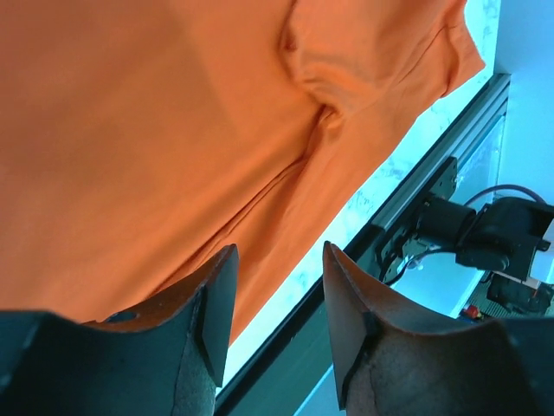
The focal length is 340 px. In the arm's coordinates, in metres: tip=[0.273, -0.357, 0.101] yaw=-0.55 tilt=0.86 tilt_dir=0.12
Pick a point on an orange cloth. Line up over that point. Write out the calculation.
Orange cloth: at (162, 139)
Where the gripper would land: (181, 199)
Offset right in the image ≈ -0.008 m
Offset up in the image ≈ 0.038 m
Image right, in the arm's axes = (cos(yaw), sin(yaw)) = (cos(-0.55), sin(-0.55)) = (0.853, -0.523)
Image up, in the arm's axes = (-sin(yaw), cos(yaw)) = (0.523, 0.853)
Move = offset right * image right + offset up * image up = -0.008 * (0.853, -0.523) + 0.038 * (0.523, 0.853) = (0.013, 0.037) m
New position = tip + move = (0.273, -0.357) + (0.013, 0.037) = (0.286, -0.320) m
Length of the move = sqrt(0.013^2 + 0.037^2) = 0.039 m
Already lined up (within 0.02 m)? 0.039 >= 0.02, so no
